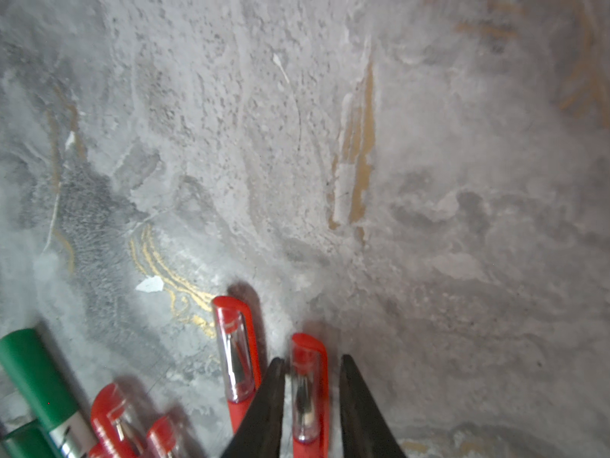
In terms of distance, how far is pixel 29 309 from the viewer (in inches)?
4.70

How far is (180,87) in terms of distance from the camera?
9.3 cm

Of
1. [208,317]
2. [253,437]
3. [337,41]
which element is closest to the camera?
[253,437]

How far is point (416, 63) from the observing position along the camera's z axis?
7.8 cm

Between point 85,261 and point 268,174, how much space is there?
87mm

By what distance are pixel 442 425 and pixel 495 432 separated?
0.058ft

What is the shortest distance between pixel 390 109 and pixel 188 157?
73 millimetres

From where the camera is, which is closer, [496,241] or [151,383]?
[496,241]

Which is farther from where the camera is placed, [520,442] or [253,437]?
[520,442]

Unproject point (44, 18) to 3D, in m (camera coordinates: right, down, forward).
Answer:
(-0.099, -0.075, 0.100)

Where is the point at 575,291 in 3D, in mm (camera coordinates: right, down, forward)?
(86, 18, 78)

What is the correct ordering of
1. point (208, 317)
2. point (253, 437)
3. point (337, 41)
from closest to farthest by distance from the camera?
point (253, 437) < point (337, 41) < point (208, 317)

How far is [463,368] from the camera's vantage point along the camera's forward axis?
0.088m

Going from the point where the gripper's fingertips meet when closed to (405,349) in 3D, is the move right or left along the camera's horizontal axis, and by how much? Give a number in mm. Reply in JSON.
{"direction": "right", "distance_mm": 32}

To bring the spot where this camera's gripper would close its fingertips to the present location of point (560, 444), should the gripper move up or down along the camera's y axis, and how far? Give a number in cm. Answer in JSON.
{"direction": "down", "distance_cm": 1.9}

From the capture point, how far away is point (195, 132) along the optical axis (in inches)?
3.72

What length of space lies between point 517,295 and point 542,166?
0.039 metres

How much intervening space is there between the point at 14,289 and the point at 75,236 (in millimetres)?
42

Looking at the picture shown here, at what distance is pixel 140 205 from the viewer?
0.336 feet

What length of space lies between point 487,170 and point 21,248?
0.613 ft

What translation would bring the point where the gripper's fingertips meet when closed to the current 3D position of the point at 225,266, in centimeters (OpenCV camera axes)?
(-3.5, -3.6, 0.3)

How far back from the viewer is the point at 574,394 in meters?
0.082

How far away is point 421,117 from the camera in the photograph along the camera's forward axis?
8.0 centimetres

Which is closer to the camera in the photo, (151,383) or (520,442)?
(520,442)

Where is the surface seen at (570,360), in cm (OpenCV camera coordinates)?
(8.7, 4.0, 8.1)

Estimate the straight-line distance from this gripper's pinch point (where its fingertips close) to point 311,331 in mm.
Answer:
14

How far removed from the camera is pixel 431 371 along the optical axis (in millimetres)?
90
